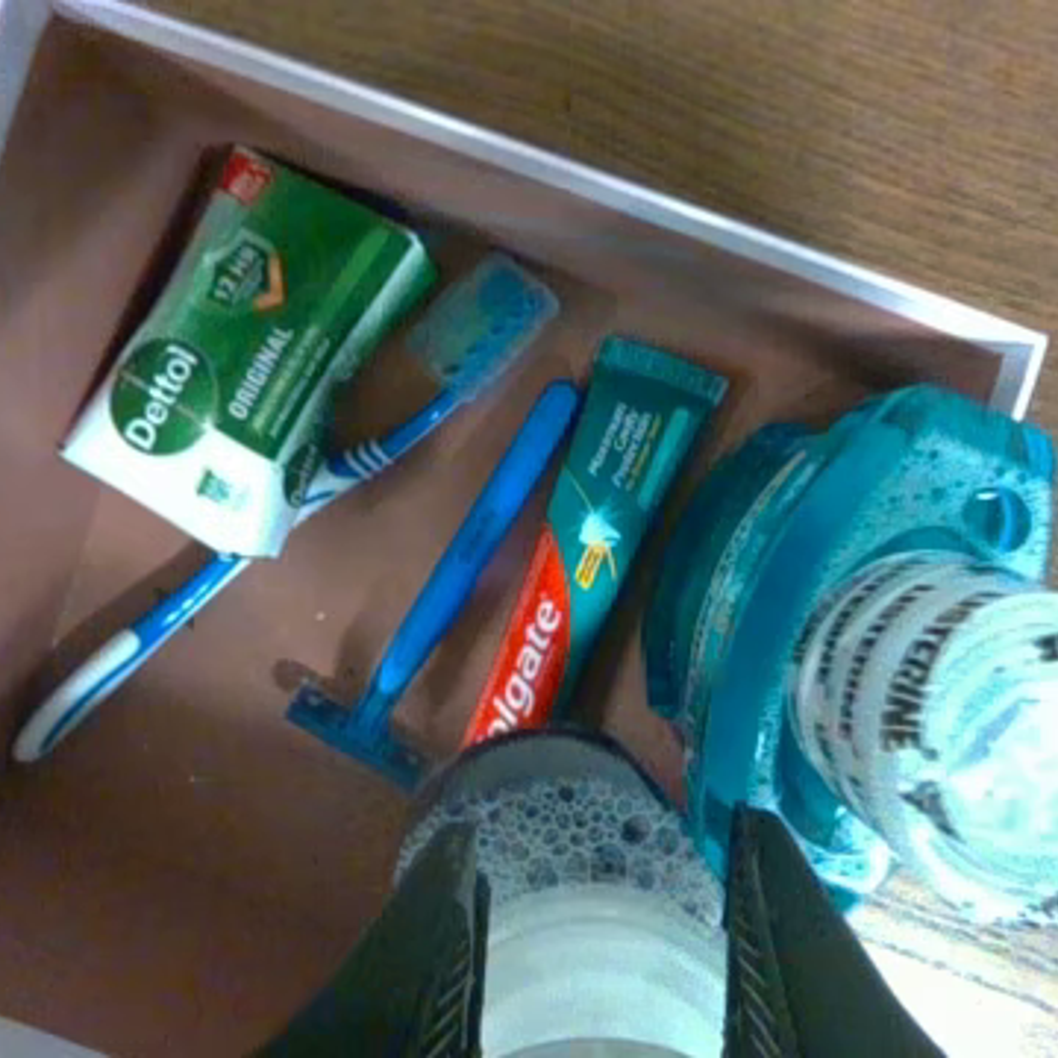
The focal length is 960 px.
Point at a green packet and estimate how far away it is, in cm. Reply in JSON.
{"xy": [298, 280], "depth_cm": 22.1}
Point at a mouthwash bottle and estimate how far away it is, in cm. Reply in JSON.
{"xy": [953, 709], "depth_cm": 8.4}
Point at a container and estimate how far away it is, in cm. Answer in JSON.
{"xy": [116, 900], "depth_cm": 24.4}
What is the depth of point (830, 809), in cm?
12.5
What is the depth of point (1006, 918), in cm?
8.5
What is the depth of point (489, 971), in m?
0.088
